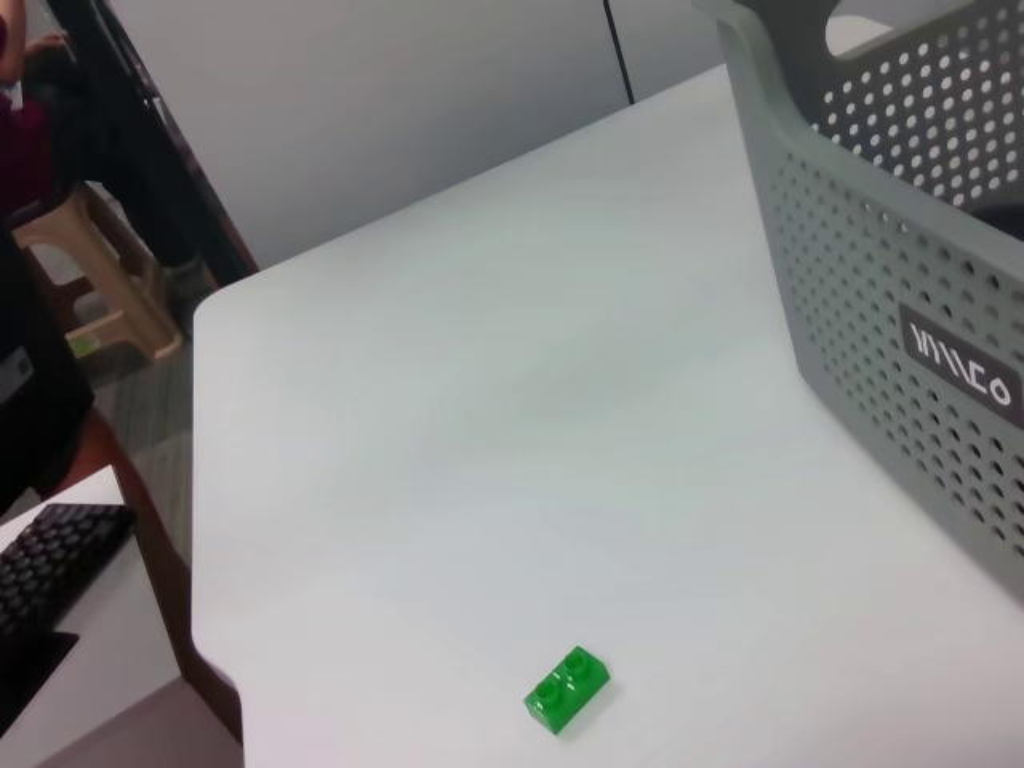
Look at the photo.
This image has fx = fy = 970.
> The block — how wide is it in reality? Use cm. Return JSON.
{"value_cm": 1.9}
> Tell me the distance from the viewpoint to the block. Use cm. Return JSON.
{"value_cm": 37.6}
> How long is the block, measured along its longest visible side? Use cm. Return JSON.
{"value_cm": 3.4}
